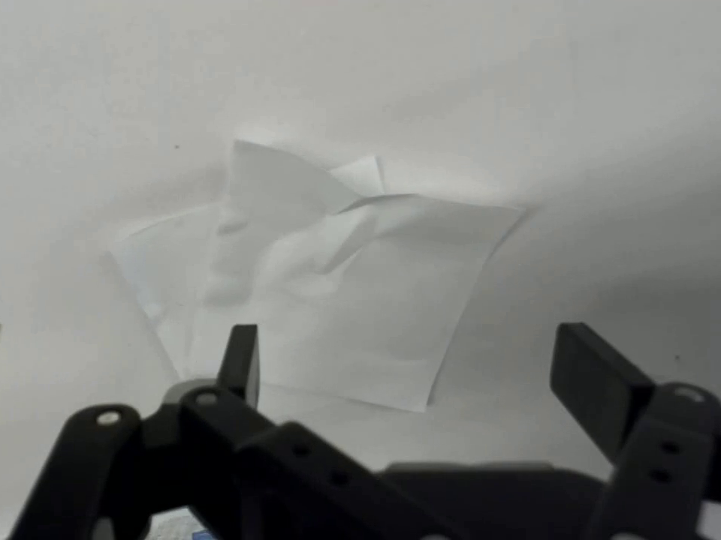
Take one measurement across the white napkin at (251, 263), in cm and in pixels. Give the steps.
True size ≈ 16.3 cm
Endpoints: (119, 244), (468, 296)
Size in the image = √((468 − 119)² + (296 − 244)²) = 353 px
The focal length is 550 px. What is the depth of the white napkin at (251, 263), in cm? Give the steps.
Distance from the camera = focal length × true size ÷ size in the image = 550 × 16.3 ÷ 353 = 25.4 cm
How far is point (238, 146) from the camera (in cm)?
22.6
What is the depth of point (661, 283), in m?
0.261
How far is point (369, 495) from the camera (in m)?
0.080
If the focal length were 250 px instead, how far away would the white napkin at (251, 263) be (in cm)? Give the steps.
Distance from the camera = focal length × true size ÷ size in the image = 250 × 16.3 ÷ 353 = 11.5 cm
